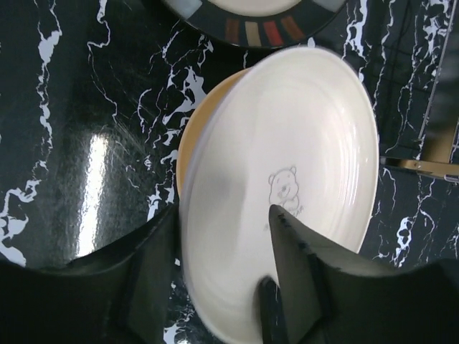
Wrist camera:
Is the cream bear plate @ column 289, row 140 left or right of the robot hand? Right, I think.
After going 0.2 meters forward, am I still short of the cream bear plate @ column 289, row 140? (yes/no) No
